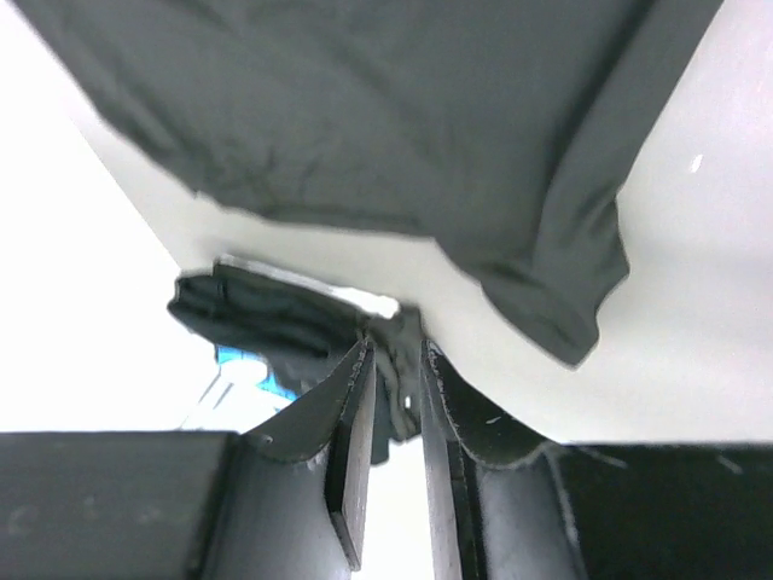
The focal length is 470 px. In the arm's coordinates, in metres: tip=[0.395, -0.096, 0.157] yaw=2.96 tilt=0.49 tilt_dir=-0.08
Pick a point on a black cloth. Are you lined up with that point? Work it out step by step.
Black cloth: pixel (481, 127)
Going straight down, the gripper lands at: (532, 129)
Offset right in the picture ≈ -0.025 m
Offset up in the picture ≈ -0.005 m
Picture right, in the arm's axes = (cos(yaw), sin(yaw)) = (cos(2.96), sin(2.96)) = (-0.984, 0.181)
Picture up, in the arm's axes = (-sin(yaw), cos(yaw)) = (-0.181, -0.984)
Move = offset right × picture right + offset up × picture up = -0.025 × (-0.984, 0.181) + (-0.005) × (-0.181, -0.984) = (0.026, 0.000) m
Goal = tip + move = (0.395, -0.096) + (0.026, 0.000) = (0.421, -0.096) m
Distance to move = √(0.026² + 0.000²) = 0.026 m
Lined up (within 0.02 m)? 0.026 ≥ 0.02, so no
